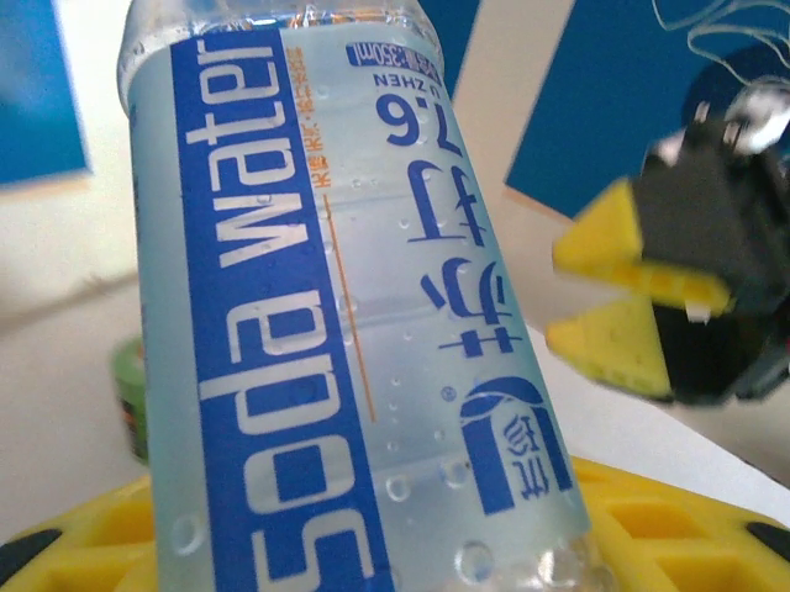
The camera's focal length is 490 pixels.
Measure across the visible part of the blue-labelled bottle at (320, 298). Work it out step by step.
Actual span: about 5.0 cm
Edges: (144, 313), (510, 284)
Span in pixels = sqrt((510 - 144)^2 + (313 - 284)^2) = 367 px
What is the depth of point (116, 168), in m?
0.49
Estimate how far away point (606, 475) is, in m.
0.08
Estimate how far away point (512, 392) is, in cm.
6.1
